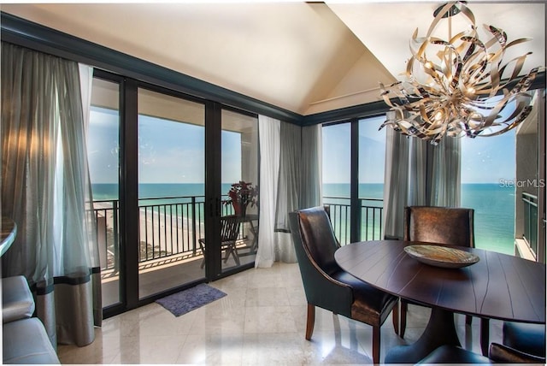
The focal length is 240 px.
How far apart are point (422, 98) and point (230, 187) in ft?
8.10

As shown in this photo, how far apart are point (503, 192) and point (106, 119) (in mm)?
4311

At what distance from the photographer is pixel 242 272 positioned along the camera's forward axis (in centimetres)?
346

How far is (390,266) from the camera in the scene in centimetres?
153

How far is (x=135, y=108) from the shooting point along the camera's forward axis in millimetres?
2424

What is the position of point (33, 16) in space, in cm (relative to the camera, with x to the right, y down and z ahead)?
(-172, -119, 170)

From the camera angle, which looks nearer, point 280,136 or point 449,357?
point 449,357

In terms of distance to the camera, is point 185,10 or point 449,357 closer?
point 449,357

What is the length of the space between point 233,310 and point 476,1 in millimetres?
3110

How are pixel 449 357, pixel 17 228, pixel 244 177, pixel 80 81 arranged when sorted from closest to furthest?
1. pixel 449 357
2. pixel 17 228
3. pixel 80 81
4. pixel 244 177

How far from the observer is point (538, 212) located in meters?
2.32

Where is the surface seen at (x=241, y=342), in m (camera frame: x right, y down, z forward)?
(-0.26, 1.30, 1.93)

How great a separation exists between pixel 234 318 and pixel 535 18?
11.1ft

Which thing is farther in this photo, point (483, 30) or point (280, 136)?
point (280, 136)

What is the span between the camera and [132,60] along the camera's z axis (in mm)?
2244

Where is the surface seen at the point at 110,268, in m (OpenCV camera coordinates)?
(-1.62, 0.85, 2.36)

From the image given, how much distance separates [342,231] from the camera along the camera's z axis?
446 cm

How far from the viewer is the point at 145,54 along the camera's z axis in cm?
227

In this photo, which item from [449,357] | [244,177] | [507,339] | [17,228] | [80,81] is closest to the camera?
[449,357]

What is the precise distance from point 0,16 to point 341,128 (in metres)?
3.78

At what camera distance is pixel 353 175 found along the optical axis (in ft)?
12.0

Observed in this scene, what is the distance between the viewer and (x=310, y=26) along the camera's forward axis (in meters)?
2.62

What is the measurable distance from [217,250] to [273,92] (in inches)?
92.4
